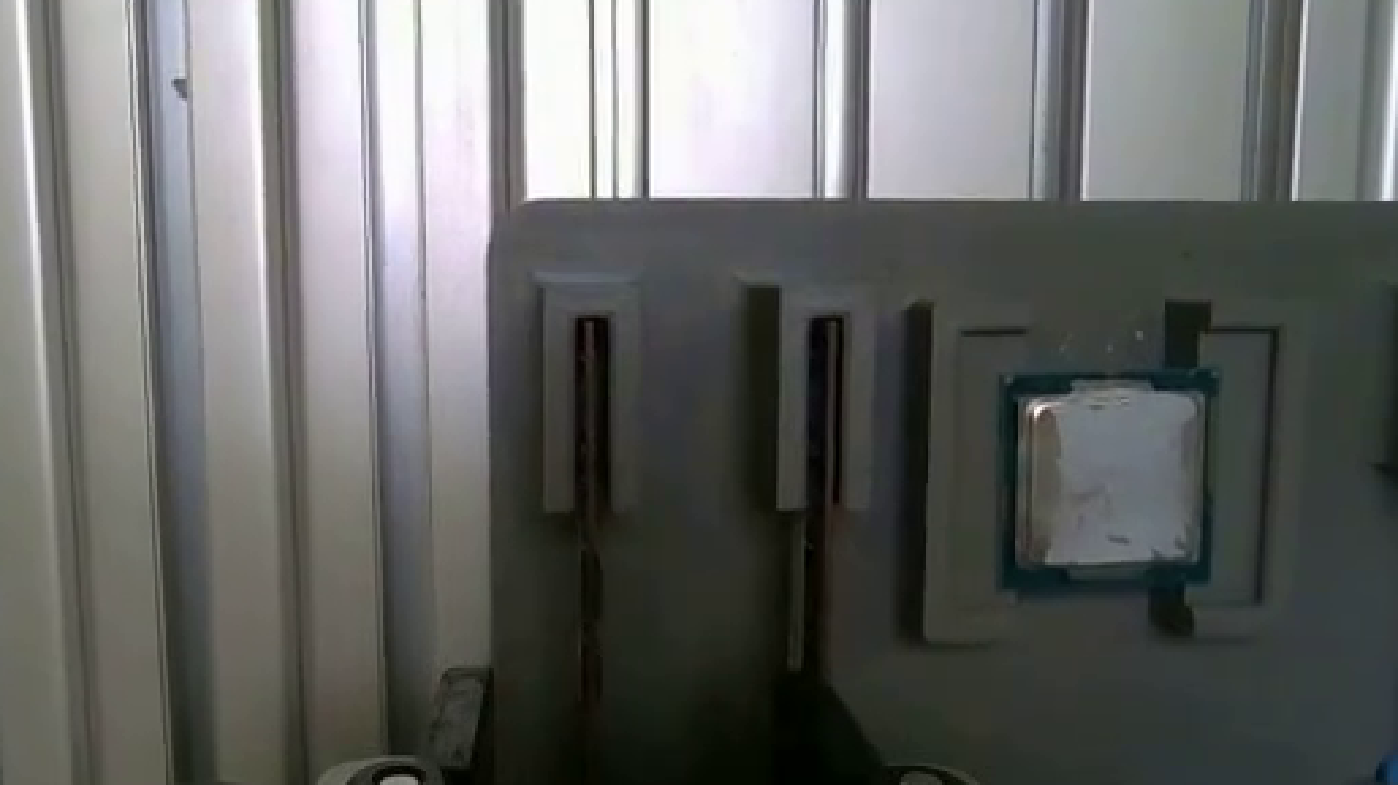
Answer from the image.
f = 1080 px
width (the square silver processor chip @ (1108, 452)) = 31 mm.
